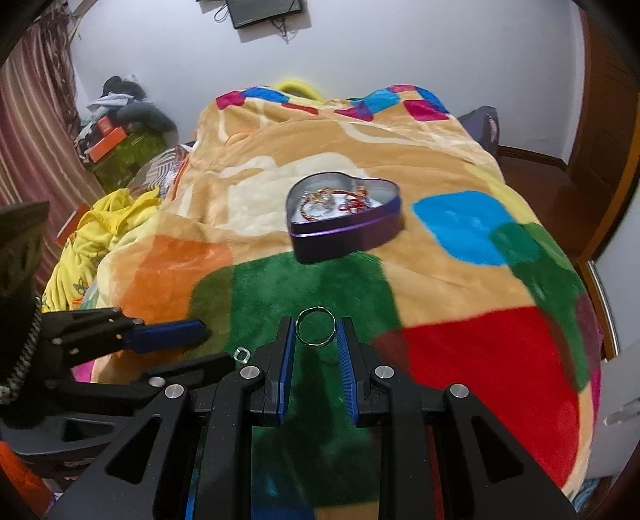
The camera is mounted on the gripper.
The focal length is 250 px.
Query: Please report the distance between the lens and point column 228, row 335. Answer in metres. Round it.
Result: 0.16
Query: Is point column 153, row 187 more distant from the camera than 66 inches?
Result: No
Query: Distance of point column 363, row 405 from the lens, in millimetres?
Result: 67
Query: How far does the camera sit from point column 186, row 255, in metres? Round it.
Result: 0.23
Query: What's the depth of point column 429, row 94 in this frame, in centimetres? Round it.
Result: 55
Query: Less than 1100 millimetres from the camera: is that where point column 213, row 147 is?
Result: Yes
